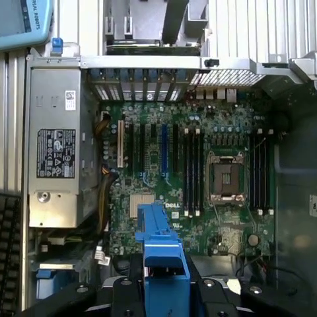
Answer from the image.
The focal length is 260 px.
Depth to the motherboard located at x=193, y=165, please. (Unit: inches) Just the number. 19.3
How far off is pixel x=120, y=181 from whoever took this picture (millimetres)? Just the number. 480
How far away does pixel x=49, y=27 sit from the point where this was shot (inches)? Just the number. 18.6
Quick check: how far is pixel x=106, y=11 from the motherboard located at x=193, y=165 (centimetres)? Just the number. 34.1
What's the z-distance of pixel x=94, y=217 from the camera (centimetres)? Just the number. 41.1
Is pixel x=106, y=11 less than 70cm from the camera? yes
